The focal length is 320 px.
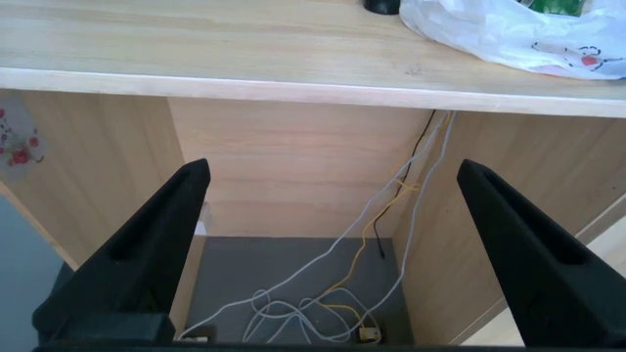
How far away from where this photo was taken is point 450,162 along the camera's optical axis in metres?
0.828

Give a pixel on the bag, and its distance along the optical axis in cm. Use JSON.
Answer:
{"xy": [517, 35], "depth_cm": 29.6}

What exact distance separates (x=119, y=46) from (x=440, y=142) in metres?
0.766

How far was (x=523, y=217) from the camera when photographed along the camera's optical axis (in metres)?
0.101

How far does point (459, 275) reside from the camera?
0.792 meters

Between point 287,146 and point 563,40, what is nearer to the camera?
point 563,40

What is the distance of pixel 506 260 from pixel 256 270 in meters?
1.095

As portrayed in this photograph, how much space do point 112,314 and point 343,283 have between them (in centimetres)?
112.0

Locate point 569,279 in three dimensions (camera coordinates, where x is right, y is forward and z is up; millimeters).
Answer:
(62, 77, -22)

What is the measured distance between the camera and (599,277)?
78 mm

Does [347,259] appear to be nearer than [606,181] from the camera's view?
No

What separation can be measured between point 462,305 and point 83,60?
0.854 meters

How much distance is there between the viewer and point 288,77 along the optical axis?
10.43 inches

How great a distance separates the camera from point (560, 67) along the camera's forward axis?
0.303 meters

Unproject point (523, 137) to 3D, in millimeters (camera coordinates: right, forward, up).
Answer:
(388, 587, 91)

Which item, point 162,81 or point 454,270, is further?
point 454,270

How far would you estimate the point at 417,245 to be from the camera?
1020 millimetres

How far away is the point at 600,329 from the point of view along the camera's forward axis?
0.222 ft
